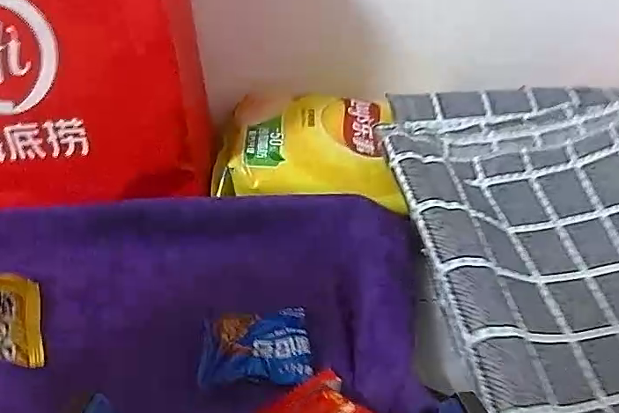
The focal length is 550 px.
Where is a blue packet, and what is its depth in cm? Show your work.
Pixel: (246, 347)
Endpoints: (202, 356), (310, 344)
Size in the image = √((310 − 202)² + (356 − 344)²) = 109 px
Physical size ≈ 5.8 cm
Distance = focal length × physical size / size in the image = 550 × 5.8 / 109 = 29.3 cm
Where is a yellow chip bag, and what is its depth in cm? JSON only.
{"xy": [310, 143], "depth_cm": 37.1}
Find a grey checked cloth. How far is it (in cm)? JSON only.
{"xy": [526, 188], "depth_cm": 34.1}
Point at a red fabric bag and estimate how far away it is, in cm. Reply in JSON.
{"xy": [11, 4], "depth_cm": 25.2}
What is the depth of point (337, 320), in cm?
30.5
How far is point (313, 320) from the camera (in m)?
0.307
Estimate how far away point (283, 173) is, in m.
0.360
